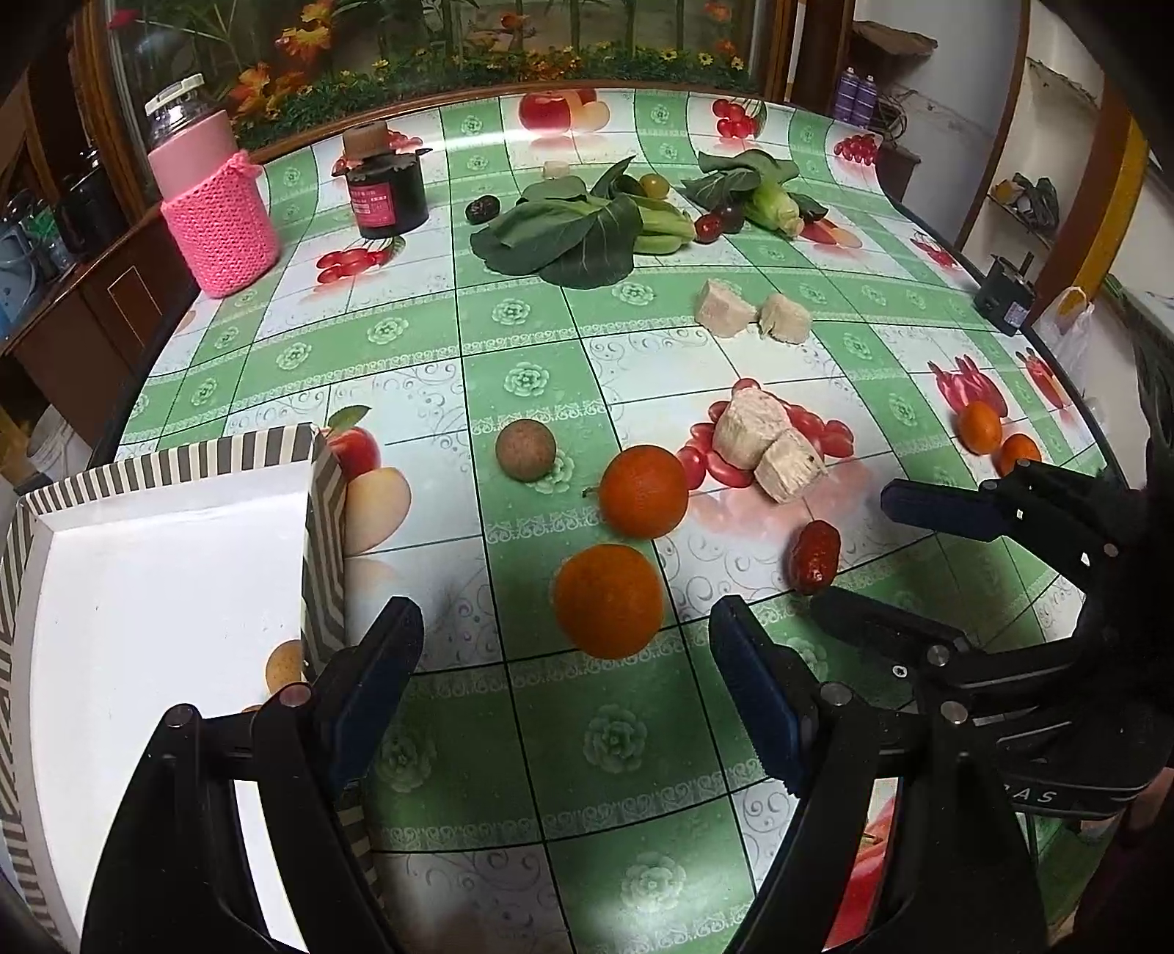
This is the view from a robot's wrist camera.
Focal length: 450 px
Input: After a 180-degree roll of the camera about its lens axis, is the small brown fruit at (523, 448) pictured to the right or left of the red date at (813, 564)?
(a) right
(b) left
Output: a
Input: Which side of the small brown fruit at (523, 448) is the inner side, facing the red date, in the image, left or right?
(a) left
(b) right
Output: b
